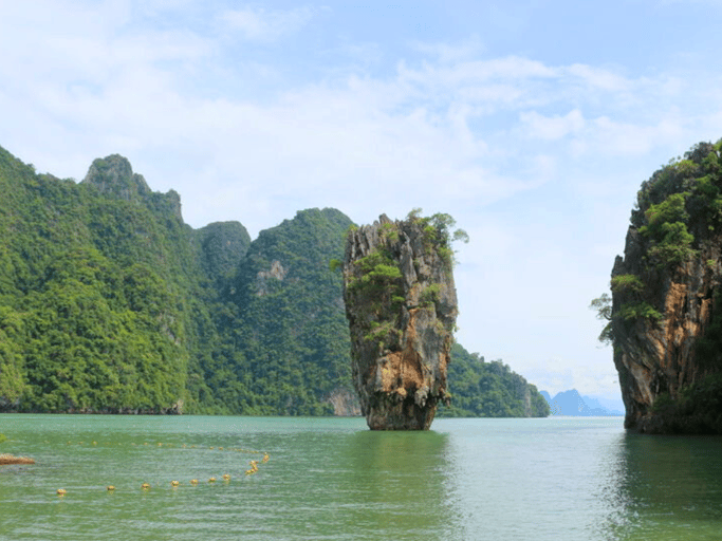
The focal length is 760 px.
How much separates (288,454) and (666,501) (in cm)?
1655

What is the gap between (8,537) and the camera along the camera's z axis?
12.0 meters

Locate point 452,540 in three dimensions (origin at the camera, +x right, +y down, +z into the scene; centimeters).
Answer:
(151, 443, 1244)

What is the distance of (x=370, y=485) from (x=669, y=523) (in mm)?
7700

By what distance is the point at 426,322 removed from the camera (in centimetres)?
5096

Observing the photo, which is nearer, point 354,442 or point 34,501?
point 34,501

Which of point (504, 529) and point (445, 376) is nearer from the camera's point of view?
point (504, 529)

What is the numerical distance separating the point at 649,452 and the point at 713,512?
55.8 feet

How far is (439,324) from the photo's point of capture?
5121 centimetres

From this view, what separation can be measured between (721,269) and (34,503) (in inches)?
1654

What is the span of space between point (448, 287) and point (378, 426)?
10627mm

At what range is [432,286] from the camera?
5124 centimetres

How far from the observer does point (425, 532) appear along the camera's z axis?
1303 centimetres

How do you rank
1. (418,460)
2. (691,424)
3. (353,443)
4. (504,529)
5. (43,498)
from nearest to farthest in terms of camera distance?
(504,529), (43,498), (418,460), (353,443), (691,424)

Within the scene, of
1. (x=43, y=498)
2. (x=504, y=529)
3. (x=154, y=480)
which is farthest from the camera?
(x=154, y=480)

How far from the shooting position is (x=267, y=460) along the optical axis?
27265mm

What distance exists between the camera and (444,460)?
27890mm

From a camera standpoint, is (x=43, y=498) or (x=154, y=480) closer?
(x=43, y=498)

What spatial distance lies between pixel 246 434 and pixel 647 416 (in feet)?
84.2

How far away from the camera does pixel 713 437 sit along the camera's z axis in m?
41.0

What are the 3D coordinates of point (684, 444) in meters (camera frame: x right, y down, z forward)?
(15.27, 8.21, 35.89)

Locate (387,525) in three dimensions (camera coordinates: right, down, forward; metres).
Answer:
(0.47, 4.56, 13.55)

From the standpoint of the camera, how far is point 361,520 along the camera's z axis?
14.1 metres
